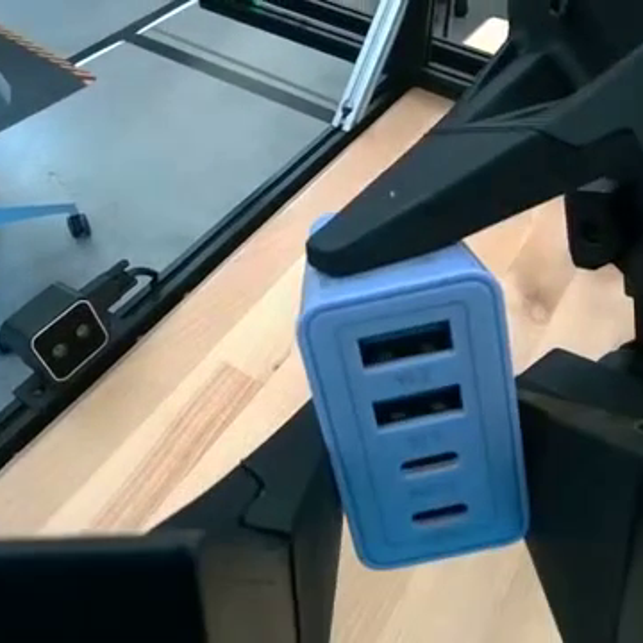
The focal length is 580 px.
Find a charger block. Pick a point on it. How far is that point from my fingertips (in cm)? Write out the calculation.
Where the fingertips would meet: at (431, 419), depth ≈ 10.9 cm
Charger block: at (413, 420), depth ≈ 8.0 cm
Forward = object depth - fingertip depth = 8.0 - 10.9 = -2.9 cm
Right of the fingertips ≈ -0.5 cm
Down from the fingertips ≈ -0.5 cm
Total distance = √(forward² + right² + down²) = √((-2.9)² + (-0.5)² + (-0.5)²) = 3.0 cm
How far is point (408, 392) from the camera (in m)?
0.078
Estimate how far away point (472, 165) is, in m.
0.086
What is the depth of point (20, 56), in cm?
204.9
